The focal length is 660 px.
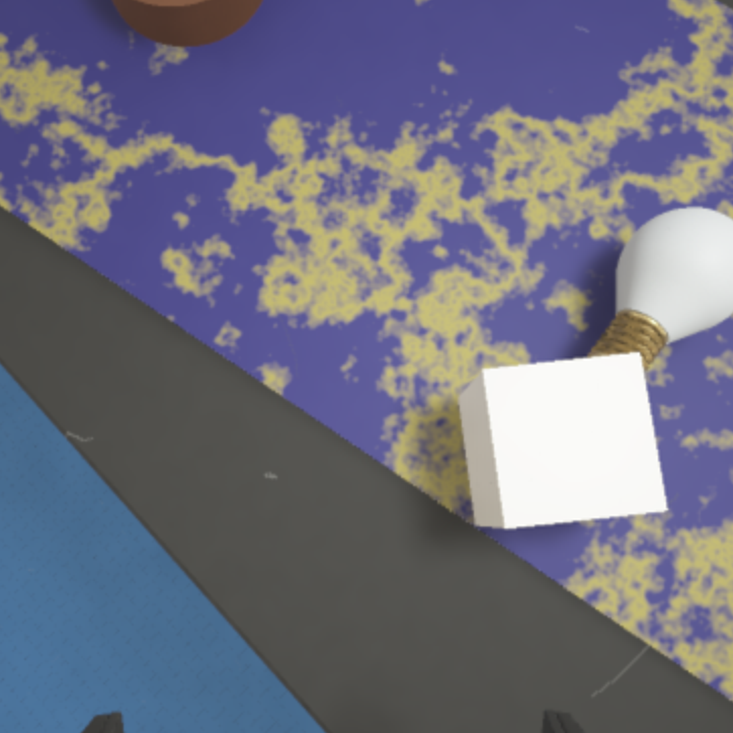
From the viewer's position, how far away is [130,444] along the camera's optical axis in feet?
0.704

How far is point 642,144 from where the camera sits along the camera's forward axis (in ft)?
0.786

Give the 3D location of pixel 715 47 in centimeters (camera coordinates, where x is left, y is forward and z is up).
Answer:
(-12.2, 24.8, 11.1)

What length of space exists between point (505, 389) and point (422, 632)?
8.4cm

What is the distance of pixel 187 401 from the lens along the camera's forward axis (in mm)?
218

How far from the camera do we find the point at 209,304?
0.223m

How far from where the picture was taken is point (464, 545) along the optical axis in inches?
8.26

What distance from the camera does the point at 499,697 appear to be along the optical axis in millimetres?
200

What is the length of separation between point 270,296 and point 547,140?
0.110 metres

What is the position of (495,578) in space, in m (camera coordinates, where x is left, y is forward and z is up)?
(-0.041, 0.208, -0.068)

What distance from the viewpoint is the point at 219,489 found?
0.696 feet

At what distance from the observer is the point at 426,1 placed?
0.250m
